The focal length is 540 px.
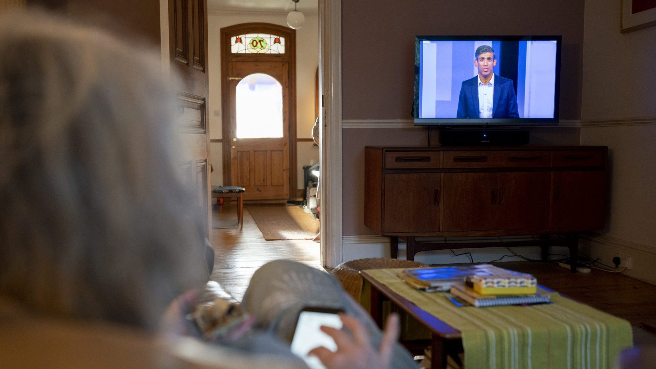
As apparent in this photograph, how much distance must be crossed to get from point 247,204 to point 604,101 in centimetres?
537

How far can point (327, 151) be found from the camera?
4.06m

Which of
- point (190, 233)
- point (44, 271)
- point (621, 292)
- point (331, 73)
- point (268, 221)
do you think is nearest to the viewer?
point (44, 271)

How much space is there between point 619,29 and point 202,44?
2.92 metres

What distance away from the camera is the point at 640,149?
374 centimetres

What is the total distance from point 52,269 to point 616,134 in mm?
4272

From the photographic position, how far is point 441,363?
1521 mm

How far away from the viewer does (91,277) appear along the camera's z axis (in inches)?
16.2

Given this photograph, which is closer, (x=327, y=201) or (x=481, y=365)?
(x=481, y=365)

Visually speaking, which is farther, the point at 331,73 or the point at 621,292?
the point at 331,73

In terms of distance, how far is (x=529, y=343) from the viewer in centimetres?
149

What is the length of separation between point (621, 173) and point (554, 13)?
52.6 inches

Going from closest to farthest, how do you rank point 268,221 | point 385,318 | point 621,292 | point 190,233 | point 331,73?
point 190,233 → point 385,318 → point 621,292 → point 331,73 → point 268,221

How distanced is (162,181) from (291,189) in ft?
26.2

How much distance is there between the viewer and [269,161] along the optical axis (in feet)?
27.3

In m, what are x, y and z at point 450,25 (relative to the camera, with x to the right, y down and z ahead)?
(0.93, -1.21, 4.11)

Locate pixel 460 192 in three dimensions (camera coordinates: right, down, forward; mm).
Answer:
(899, 52, 3686)

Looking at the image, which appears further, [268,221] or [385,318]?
[268,221]

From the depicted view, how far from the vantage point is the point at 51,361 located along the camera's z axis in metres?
0.28

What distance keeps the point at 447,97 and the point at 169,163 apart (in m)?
3.60

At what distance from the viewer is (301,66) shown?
8.28 metres

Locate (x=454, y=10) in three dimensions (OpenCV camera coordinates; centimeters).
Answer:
(96, -132, 410)

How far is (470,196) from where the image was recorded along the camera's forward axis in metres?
3.70
